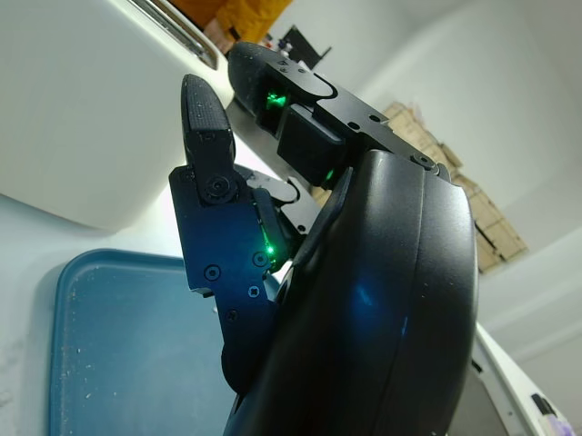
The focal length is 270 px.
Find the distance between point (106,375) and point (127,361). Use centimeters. 1.3 centimeters
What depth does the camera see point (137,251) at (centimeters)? 22.4 centimeters
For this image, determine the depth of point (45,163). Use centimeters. 18.1 centimeters
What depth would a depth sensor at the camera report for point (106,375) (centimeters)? 15.9 centimeters
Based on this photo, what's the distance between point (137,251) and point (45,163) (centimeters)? 8.8 centimeters
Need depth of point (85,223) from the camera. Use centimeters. 21.1 centimeters
